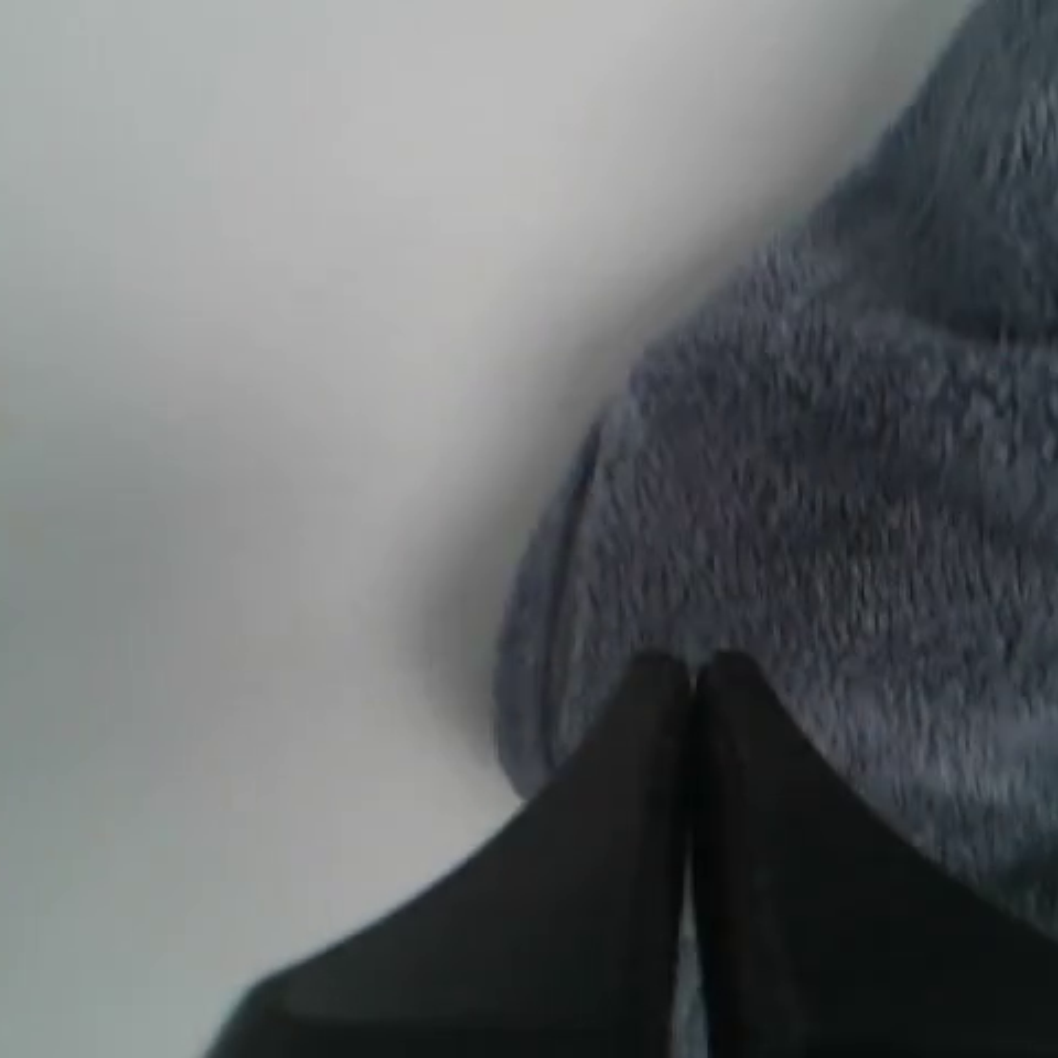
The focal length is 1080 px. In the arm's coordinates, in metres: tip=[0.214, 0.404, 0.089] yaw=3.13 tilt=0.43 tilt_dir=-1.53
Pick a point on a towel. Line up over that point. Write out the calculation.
Towel: at (1008, 439)
Spot straight below the gripper: (688, 692)
Error right in the image ≈ 0.043 m
Error up in the image ≈ 0.042 m
Image right, in the arm's axes = (cos(yaw), sin(yaw)) = (cos(3.13), sin(3.13)) = (-1.000, 0.012)
Image up, in the arm's axes = (-sin(yaw), cos(yaw)) = (-0.012, -1.000)
Move = error right · image right + error up · image up = 0.043 · (-1.000, 0.012) + 0.042 · (-0.012, -1.000) = (-0.044, -0.041) m
Target = tip + move = (0.214, 0.404) + (-0.044, -0.041) = (0.170, 0.363) m
Distance to move = √((-0.044)² + (-0.041)²) = 0.060 m
Lined up already (within 0.02 m)? 0.060 ≥ 0.02, so no
